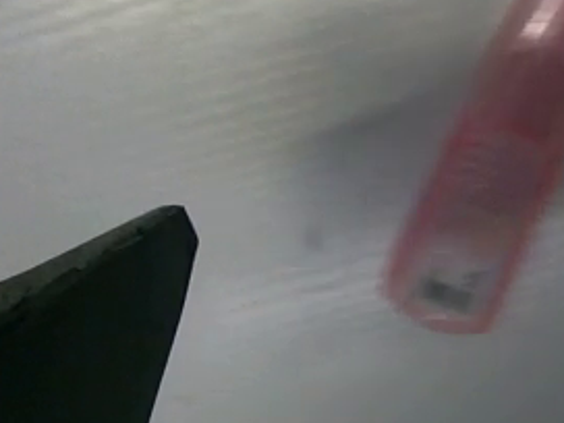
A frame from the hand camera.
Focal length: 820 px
Prompt: depth from camera for the spot at pixel column 463, row 409
Response: 200 millimeters

Prompt: Would you say the spot at pixel column 208, row 409 sits under 100 millimeters away from the camera? Write 1 for yes and 0 for no.
Response: 0

Prompt: I'd like the distance from the camera to the spot at pixel column 27, row 59.
Response: 197 millimeters

Prompt: The spot at pixel column 442, row 314 is how far from the camera?
Response: 193 millimeters

Prompt: Give me the direct distance from the spot at pixel column 208, row 409 to the spot at pixel column 500, row 129.
Response: 104 millimeters

Prompt: distance from camera to the spot at pixel column 32, row 361?
Response: 106 millimeters

Prompt: what is distance between the spot at pixel column 32, row 361 and the spot at pixel column 442, row 314
Response: 109 millimeters

